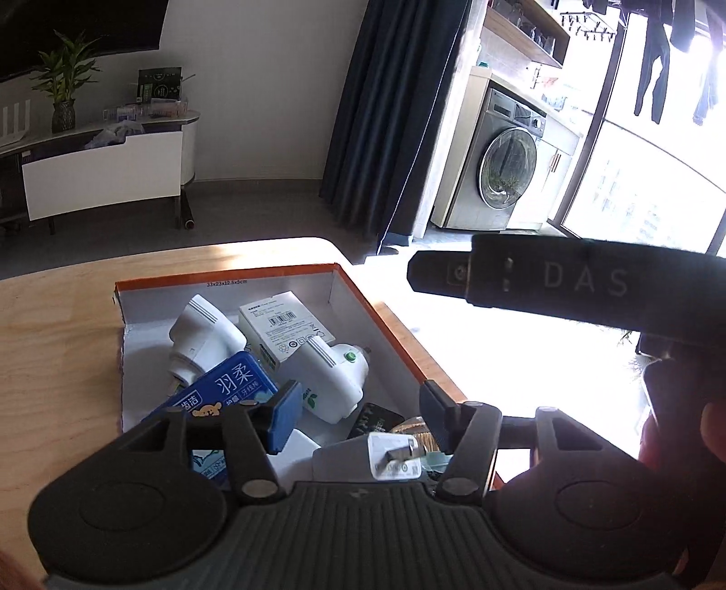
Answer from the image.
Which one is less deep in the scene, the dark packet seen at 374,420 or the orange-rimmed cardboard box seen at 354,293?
dark packet
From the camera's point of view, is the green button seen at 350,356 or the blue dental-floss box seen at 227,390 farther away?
green button
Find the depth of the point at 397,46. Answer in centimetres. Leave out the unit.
98.2
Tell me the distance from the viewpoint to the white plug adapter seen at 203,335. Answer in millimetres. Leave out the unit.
224
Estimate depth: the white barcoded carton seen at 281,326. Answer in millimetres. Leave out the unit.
278
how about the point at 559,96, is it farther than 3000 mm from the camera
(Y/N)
N
